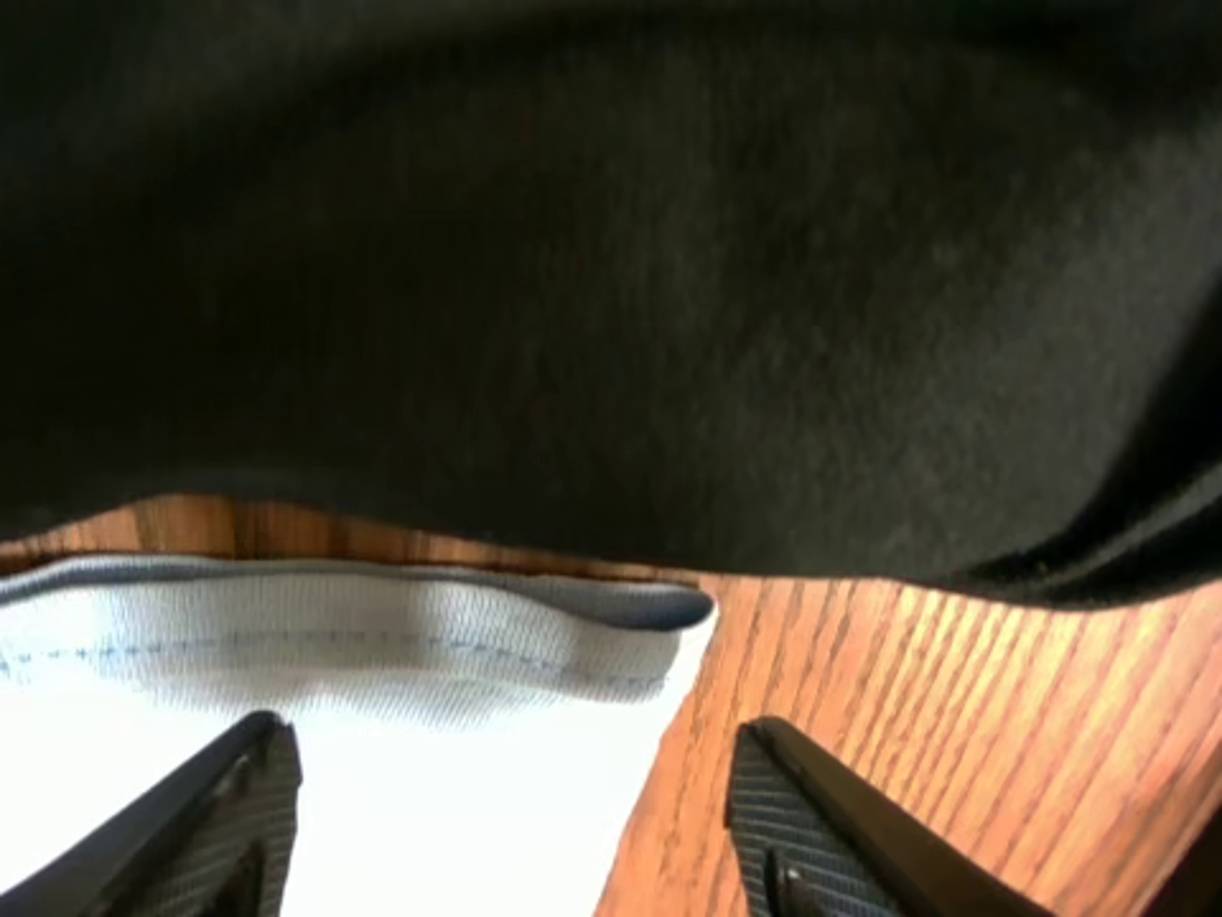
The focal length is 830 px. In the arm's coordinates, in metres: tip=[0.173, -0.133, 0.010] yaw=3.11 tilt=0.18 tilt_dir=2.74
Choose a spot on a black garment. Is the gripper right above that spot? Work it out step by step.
Black garment: at (815, 289)
Spot straight below the gripper: (489, 658)
Error right in the picture ≈ 0.022 m
Error up in the picture ≈ 0.057 m
Picture right, in the arm's axes = (cos(yaw), sin(yaw)) = (cos(3.11), sin(3.11)) = (-1.000, 0.032)
Picture up, in the arm's axes = (-sin(yaw), cos(yaw)) = (-0.032, -1.000)
Move = error right × picture right + error up × picture up = 0.022 × (-1.000, 0.032) + 0.057 × (-0.032, -1.000) = (-0.024, -0.056) m
Target = tip + move = (0.173, -0.133) + (-0.024, -0.056) = (0.149, -0.189) m
Distance to move = √((-0.024)² + (-0.056)²) = 0.061 m
Lined up (within 0.02 m)? 0.061 ≥ 0.02, so no
